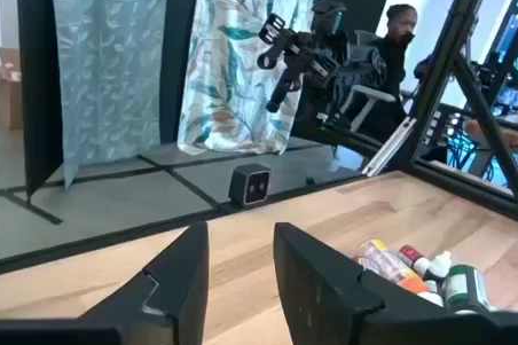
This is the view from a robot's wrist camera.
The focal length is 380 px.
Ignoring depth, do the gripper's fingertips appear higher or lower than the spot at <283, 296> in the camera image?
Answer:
Higher.
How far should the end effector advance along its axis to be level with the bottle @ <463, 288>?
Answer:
20.3cm.
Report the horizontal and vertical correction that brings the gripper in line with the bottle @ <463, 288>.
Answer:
23.0cm right; 16.8cm down.
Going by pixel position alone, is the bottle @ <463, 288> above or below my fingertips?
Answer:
Below.
